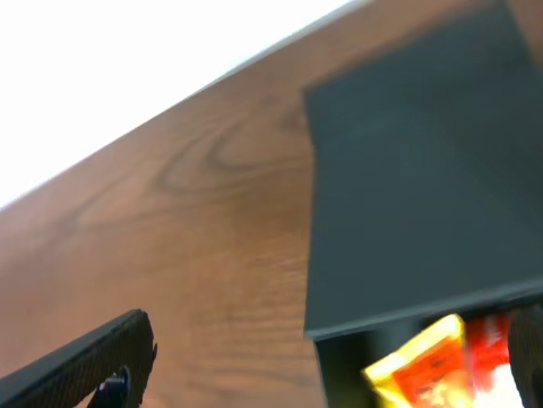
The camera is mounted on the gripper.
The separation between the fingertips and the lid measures 7.3 inches.
